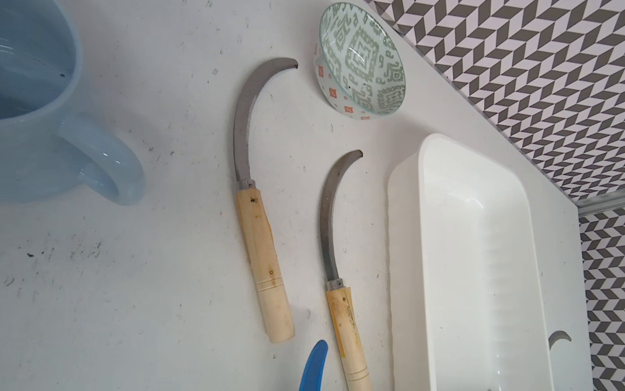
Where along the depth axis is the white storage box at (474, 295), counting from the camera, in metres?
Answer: about 0.438 m
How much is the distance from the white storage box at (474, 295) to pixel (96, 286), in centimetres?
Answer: about 46.9 cm
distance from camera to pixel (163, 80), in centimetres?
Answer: about 28.6 cm
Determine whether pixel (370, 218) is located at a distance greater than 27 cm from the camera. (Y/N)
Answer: Y
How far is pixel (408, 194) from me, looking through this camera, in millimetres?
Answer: about 340 mm
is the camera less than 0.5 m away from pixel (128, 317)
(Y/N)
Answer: Y
